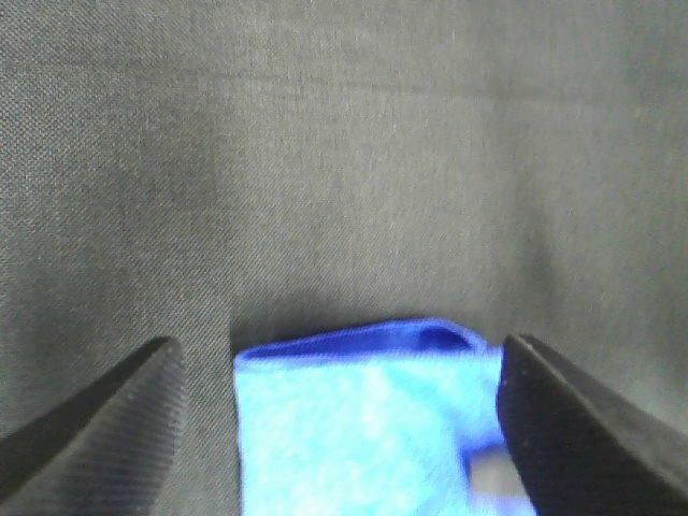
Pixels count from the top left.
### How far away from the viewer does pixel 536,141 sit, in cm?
Approximately 37.1cm

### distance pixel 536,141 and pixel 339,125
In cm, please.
Approximately 15.1cm

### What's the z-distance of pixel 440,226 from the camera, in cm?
Approximately 33.2cm

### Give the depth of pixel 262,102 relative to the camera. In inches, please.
Approximately 11.4in

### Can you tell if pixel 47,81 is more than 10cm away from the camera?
Yes

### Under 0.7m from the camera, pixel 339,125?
Yes

